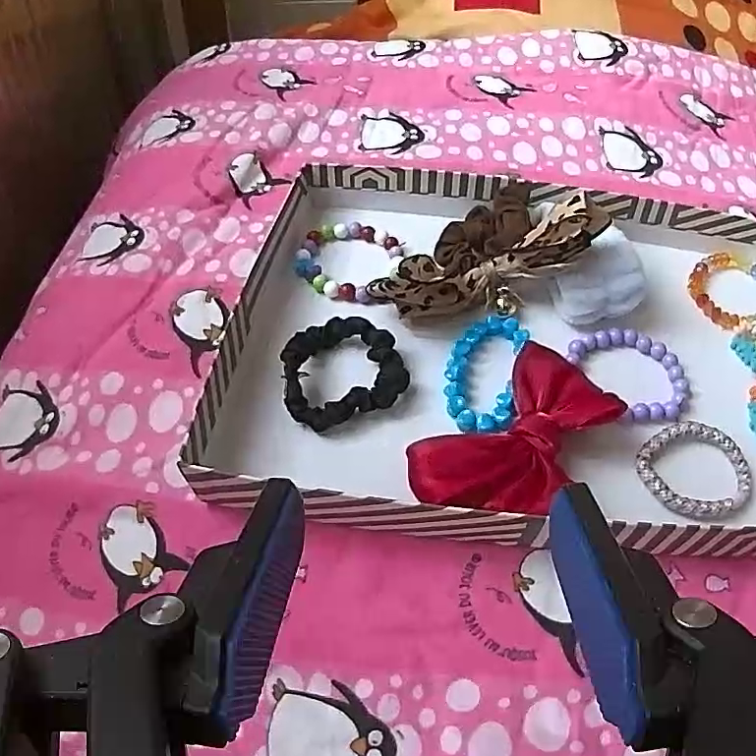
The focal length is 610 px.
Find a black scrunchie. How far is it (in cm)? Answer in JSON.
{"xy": [319, 338], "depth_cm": 31.4}
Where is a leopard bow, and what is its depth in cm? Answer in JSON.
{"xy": [478, 262], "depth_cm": 34.6}
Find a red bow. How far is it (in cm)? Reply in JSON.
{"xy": [483, 472], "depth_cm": 25.2}
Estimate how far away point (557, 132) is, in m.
0.456
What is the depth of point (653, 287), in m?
0.362
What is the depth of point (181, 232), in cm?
37.1
